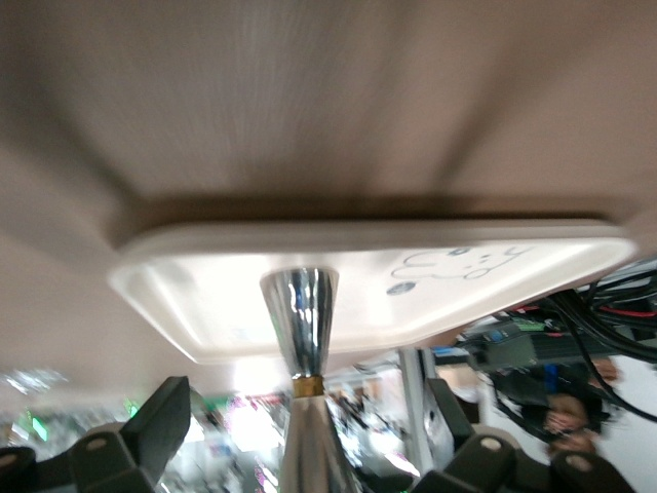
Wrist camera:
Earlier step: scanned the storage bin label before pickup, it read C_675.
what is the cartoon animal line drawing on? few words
on the white tray
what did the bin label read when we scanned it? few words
it read C_675
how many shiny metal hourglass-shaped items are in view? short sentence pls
There is one.
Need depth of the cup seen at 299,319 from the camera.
about 0.181 m
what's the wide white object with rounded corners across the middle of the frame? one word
Tray
